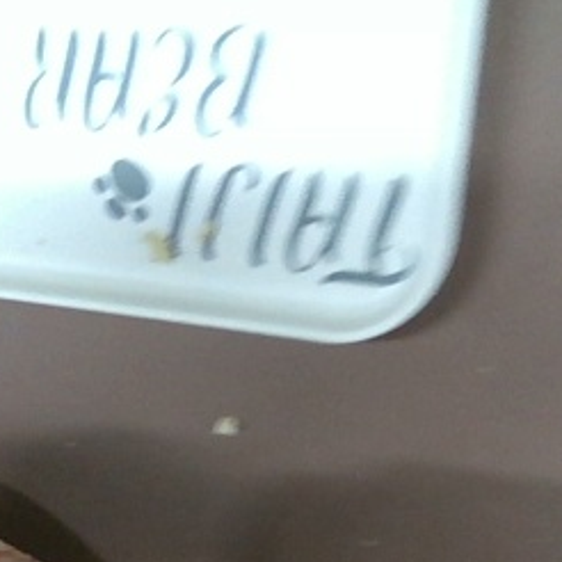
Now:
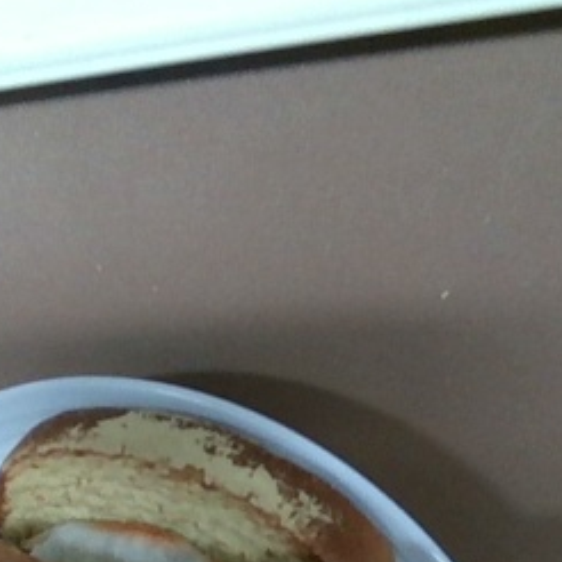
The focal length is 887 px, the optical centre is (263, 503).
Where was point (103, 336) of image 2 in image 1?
out of view
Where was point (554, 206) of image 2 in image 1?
[126, 408]
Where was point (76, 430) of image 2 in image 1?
out of view
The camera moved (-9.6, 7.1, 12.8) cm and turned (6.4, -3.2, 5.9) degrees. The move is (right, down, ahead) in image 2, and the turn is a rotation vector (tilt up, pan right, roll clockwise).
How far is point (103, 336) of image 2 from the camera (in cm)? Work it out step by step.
Match in image 1: out of view, so can't triangulate
Estimated depth ≈ 24.4 cm
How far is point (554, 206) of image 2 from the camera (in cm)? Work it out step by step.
Match in image 1: (126, 408)
Lens distortion: small
Without the rotation = (126, 408) rotated by (-6.4, 3.2, -5.9) degrees = (173, 519)
Shift in x = 173 - 554 = -381 px
Pixels from centre = 173 - 263 = -90 px
Depth = (focal length × move right - pixels from centre × move ahead) / shift = (887 × (-9.6) - (-90) × 12.8) / (-381) = (-8515.2 - (-1152)) / (-381) = -7363.2 / (-381) = 19.3 cm
